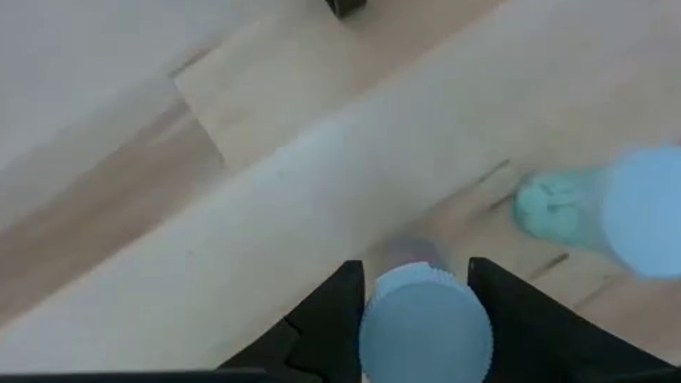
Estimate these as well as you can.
Query: The cap located at <380, 346> and pixel <414, 126>: how much farther off is the second one (cm)? Number only.
Result: 6.7
Query: Check whether the distance from the camera to pixel <404, 103> exceeds 30 centimetres. True or false?
Result: False
Query: how far apart the cap located at <380, 346> and pixel <418, 9>
(Unit: cm) Number only.
Result: 11.2
